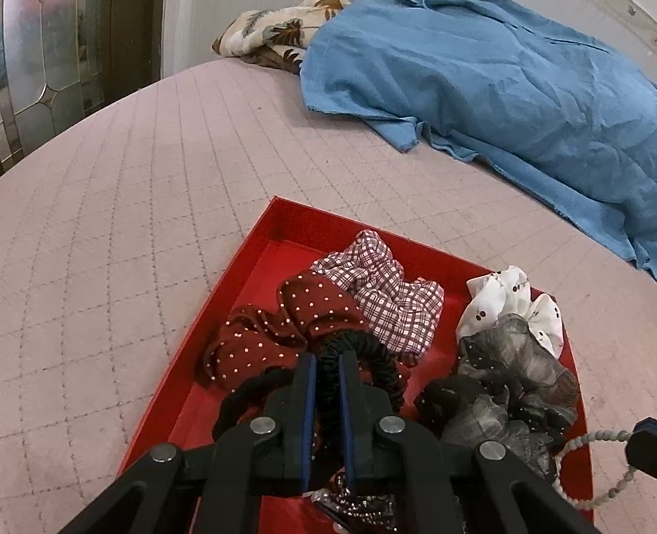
[request] how much further is point (299, 222) than point (451, 357) from the cam
A) 6.6 cm
B) 3.2 cm
[reply] B
[request] point (493, 383) or point (102, 51) nearer to camera
A) point (493, 383)
B) point (102, 51)
[reply] A
[request] Between point (493, 383) and point (389, 475), what's the distance?
A) 10.2 cm
B) 6.8 cm
C) 22.9 cm
D) 15.3 cm
[reply] A
